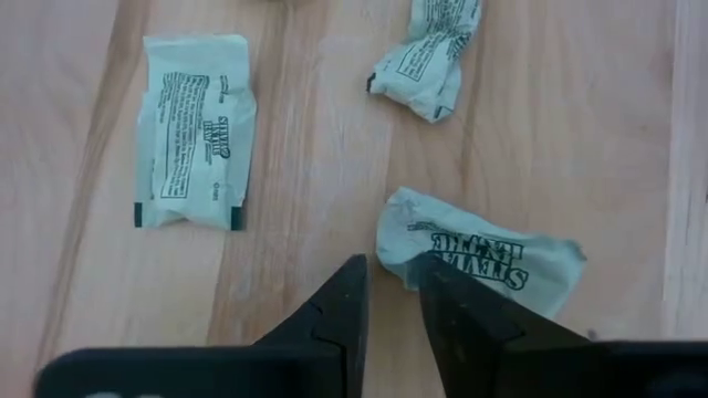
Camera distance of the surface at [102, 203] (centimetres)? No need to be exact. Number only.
10
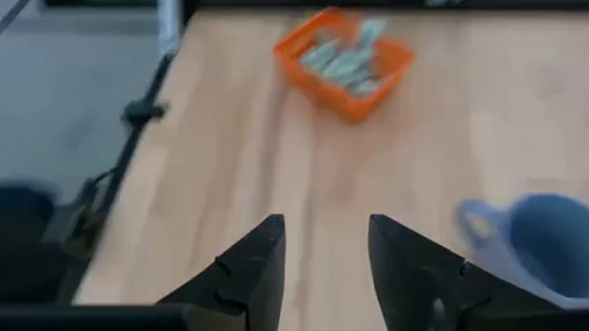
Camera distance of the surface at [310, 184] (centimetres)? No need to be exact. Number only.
43
